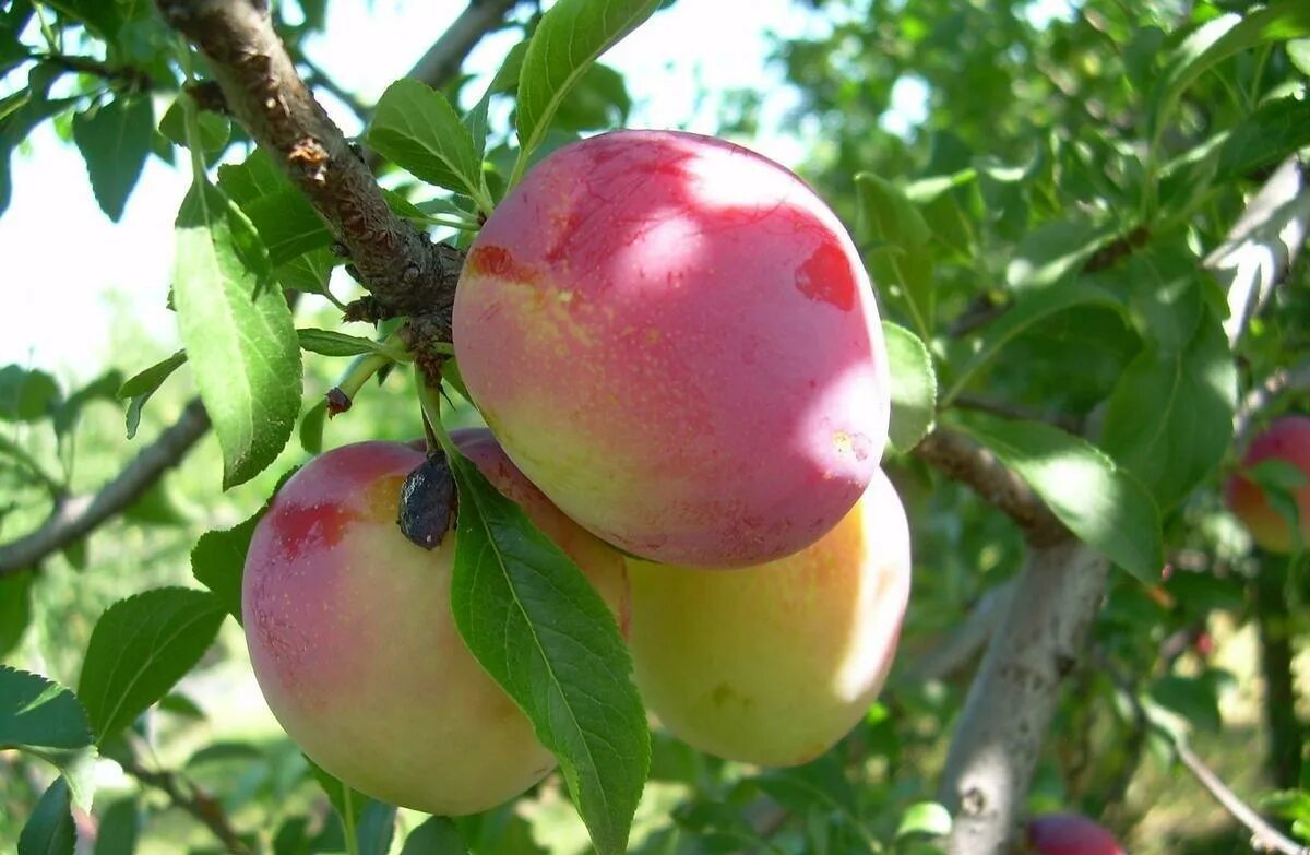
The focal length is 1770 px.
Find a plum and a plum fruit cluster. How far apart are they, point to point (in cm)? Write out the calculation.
Plum: pixel (677, 347), depth ≈ 19.3 cm
Plum fruit cluster: pixel (630, 467), depth ≈ 19.7 cm
Gap across the image ≈ 1.4 cm
Depth gap = 19.7 - 19.3 = 0.4 cm
Distance = √(gap across the image² + depth gap²) = √(1.4² + 0.4²) = 1.5 cm
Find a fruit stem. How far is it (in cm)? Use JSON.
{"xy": [432, 412], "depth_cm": 22.3}
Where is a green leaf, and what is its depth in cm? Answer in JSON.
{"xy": [234, 339], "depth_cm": 19.2}
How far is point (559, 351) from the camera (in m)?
0.196
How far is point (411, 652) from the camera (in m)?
0.214
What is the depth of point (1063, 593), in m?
0.320
